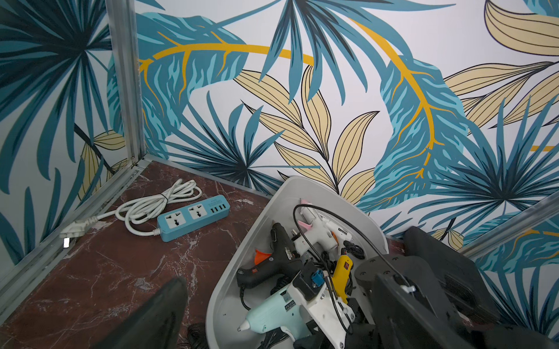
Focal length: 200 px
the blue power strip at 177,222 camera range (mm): 429
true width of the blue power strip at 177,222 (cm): 6
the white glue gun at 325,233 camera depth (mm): 542
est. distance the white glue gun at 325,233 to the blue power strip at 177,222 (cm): 37
